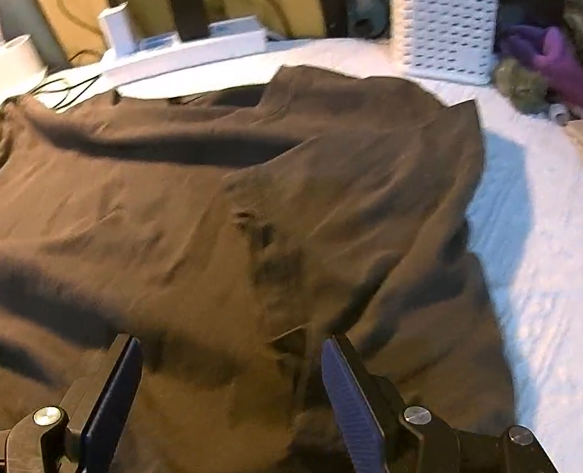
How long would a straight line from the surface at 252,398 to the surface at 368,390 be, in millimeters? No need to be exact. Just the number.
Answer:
78
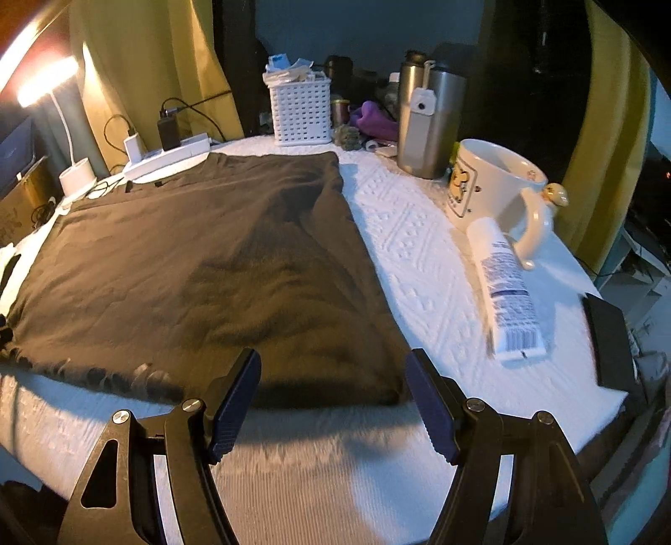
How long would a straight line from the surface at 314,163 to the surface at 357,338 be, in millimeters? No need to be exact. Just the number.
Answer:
257
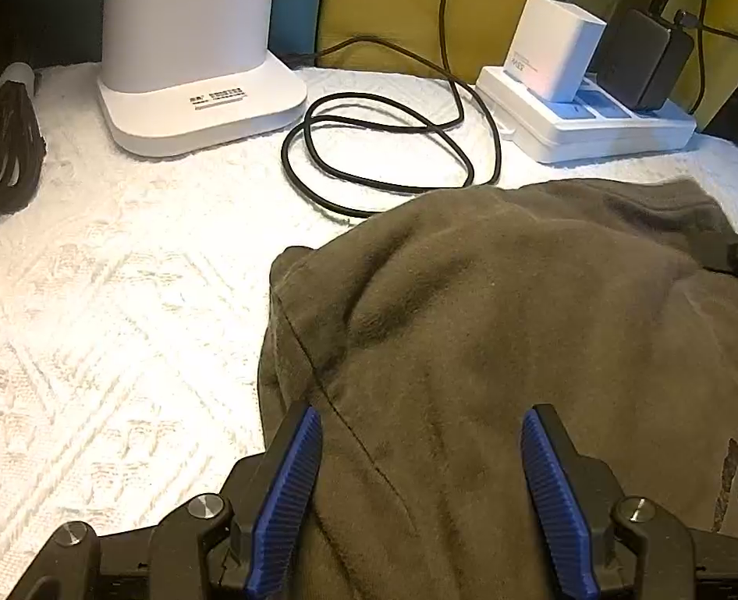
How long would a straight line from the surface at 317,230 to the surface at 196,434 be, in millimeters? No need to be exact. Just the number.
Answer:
88
